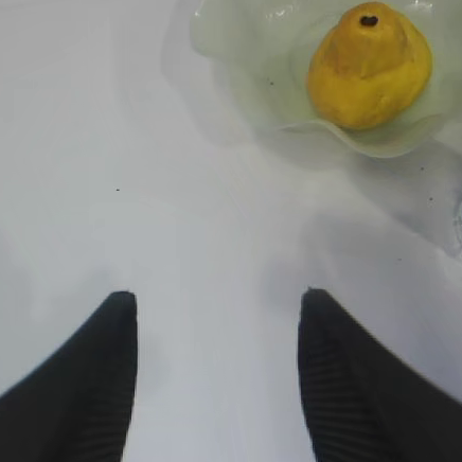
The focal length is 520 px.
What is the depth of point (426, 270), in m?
0.298
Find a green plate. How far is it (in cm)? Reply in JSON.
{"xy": [237, 27], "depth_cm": 36.4}
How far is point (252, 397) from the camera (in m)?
0.276
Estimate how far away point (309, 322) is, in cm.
10.5
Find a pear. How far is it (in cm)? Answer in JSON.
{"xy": [370, 66], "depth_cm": 29.1}
